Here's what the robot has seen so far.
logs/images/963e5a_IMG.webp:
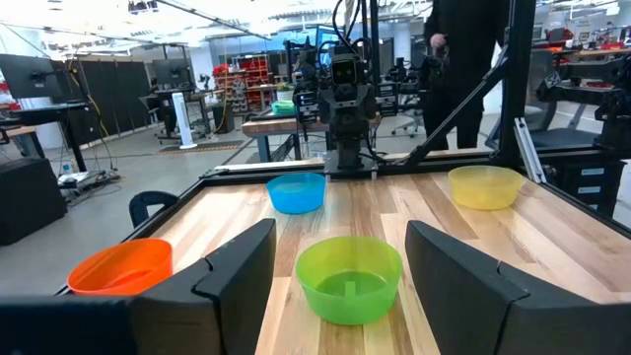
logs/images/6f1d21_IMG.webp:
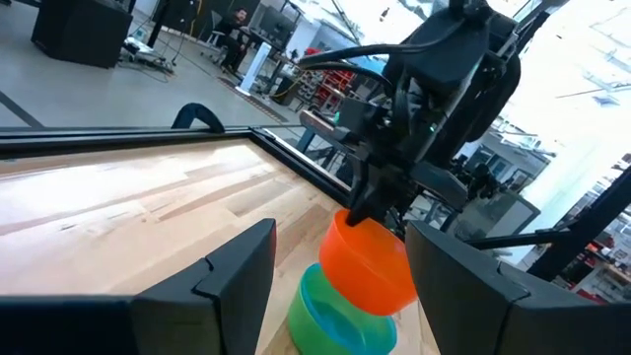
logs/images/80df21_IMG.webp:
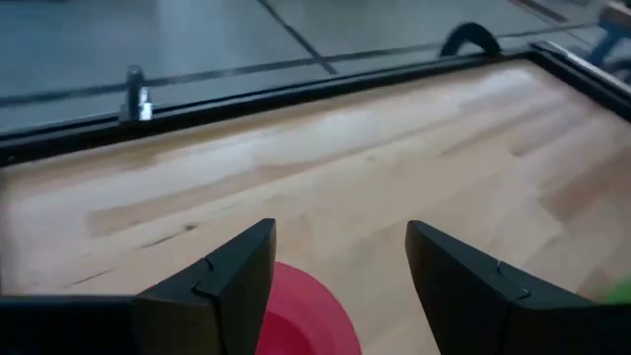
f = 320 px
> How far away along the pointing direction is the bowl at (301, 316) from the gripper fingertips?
That'd be 0.083 meters.
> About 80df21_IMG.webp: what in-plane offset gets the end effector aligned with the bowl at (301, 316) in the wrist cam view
Move 0.022 meters left and 0.113 meters down.
